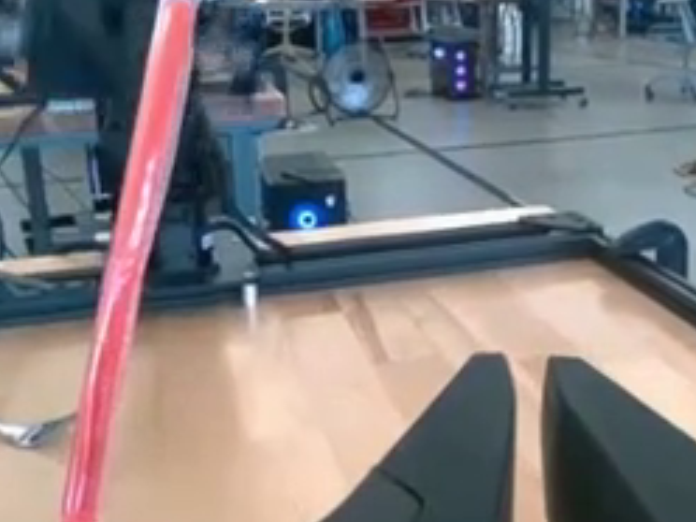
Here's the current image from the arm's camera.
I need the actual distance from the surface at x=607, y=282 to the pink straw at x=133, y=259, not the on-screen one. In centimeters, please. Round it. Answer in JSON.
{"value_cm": 65}
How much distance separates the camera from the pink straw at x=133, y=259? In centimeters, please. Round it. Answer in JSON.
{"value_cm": 18}
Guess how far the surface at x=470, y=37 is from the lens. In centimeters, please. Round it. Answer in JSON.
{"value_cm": 533}
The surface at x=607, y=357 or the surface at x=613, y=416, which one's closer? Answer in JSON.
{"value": "surface at x=613, y=416"}
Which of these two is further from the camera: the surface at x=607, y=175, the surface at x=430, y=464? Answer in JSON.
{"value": "surface at x=607, y=175"}
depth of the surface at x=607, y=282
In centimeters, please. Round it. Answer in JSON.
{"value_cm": 77}
